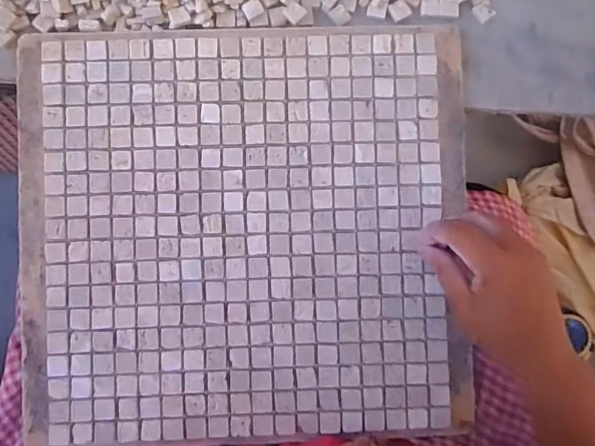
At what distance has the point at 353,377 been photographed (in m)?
0.432

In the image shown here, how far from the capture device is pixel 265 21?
425 mm

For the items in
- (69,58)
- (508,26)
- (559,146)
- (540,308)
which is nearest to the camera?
(540,308)

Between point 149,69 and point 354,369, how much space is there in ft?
0.936

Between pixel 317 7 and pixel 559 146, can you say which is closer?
pixel 317 7

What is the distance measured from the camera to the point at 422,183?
0.429m

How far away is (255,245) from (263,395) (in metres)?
0.115

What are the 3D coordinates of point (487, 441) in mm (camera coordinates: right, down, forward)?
(145, 168, 448)

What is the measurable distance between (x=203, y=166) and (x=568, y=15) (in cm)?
32.9

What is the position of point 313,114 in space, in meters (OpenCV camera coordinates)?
(0.012, -0.087, 0.421)

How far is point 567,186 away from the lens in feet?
3.016

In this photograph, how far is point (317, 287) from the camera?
1.399 feet

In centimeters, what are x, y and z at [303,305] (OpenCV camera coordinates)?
(0.3, 6.3, 42.6)

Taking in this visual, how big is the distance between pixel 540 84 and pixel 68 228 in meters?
0.398

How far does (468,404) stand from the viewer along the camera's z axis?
447 millimetres

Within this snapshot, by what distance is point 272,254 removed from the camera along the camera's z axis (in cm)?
42.3

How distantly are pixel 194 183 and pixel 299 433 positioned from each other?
0.210 metres

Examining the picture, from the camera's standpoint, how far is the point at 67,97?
40.5cm

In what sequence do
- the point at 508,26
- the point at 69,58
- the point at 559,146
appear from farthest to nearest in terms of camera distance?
the point at 559,146, the point at 508,26, the point at 69,58

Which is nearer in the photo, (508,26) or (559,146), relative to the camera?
(508,26)

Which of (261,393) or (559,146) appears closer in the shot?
(261,393)

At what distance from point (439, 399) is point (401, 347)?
0.049 metres

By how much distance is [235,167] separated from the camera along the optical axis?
418 millimetres
